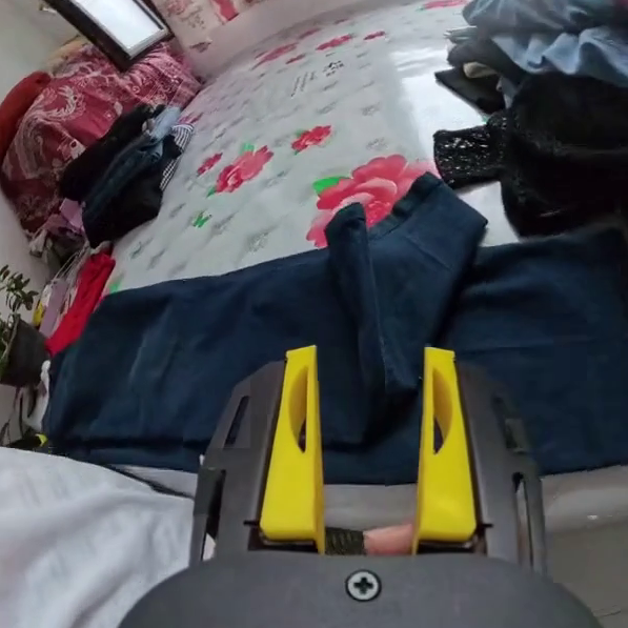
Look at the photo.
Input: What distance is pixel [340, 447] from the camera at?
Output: 25.2 centimetres
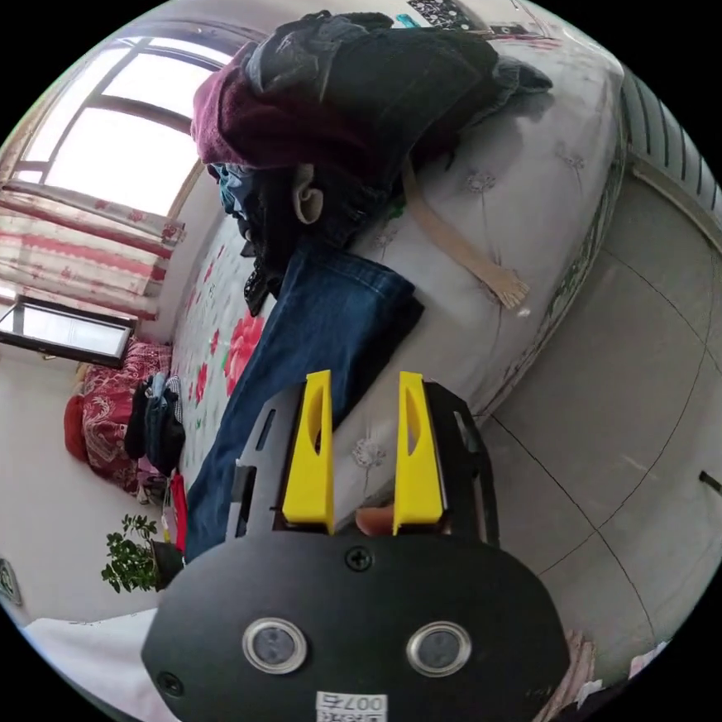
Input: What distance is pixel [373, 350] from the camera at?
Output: 23.9 centimetres
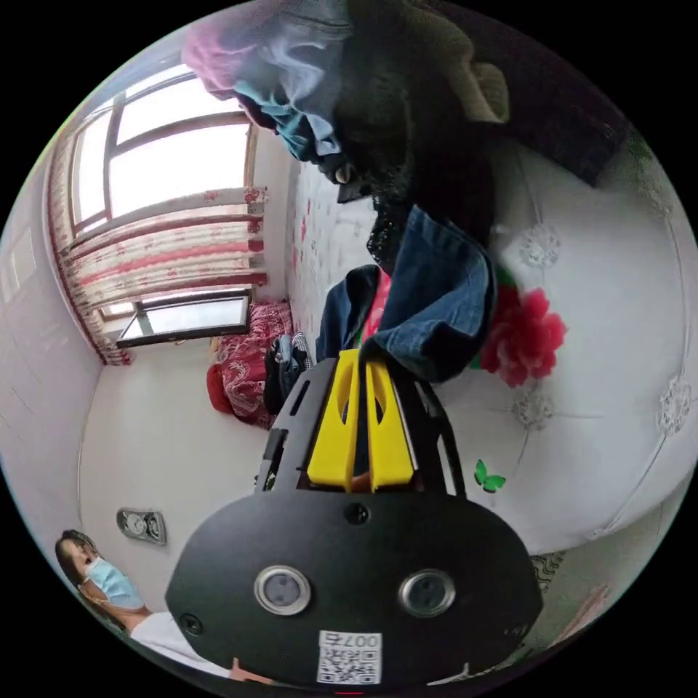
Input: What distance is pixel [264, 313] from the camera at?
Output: 187.5 centimetres
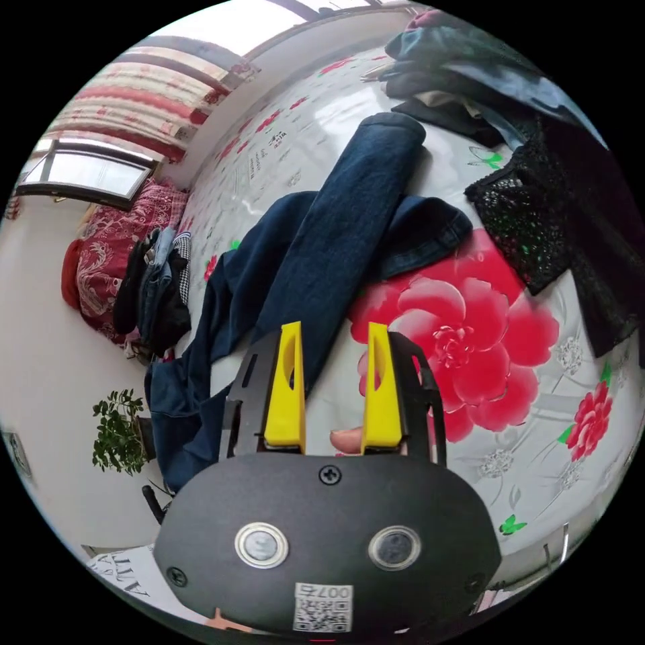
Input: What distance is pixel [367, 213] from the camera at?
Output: 17.0 centimetres
